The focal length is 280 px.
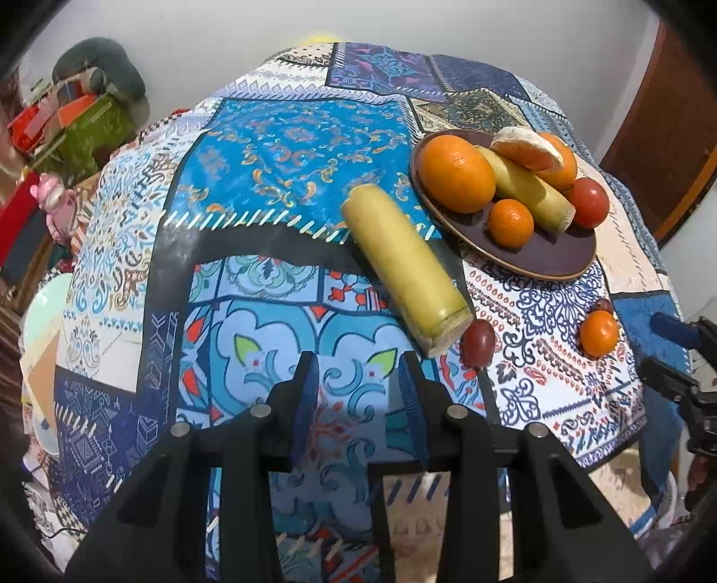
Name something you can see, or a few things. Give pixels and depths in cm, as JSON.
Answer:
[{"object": "dark grape", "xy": [478, 342], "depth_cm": 13.8}, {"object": "patterned tablecloth", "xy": [278, 148], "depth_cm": 21.4}]

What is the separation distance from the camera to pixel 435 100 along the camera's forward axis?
354 millimetres

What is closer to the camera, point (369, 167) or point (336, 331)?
point (336, 331)

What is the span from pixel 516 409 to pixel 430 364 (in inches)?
2.35

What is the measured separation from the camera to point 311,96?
0.310m

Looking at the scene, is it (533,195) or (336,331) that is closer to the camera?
(336,331)

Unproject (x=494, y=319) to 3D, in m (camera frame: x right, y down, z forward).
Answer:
(0.086, 0.019, 0.161)

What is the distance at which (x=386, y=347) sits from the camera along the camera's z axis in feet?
0.490

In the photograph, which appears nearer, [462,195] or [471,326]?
[471,326]

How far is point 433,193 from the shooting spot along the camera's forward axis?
0.605 ft

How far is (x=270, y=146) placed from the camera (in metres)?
0.212

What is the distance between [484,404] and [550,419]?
0.160 ft

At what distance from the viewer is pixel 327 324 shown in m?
0.150

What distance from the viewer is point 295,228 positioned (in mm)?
183

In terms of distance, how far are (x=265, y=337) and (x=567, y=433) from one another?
0.624ft

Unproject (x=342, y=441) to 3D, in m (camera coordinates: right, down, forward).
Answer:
(-0.008, 0.072, 0.117)

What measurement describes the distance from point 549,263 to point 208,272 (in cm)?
25.3

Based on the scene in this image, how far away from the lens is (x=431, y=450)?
6.3cm
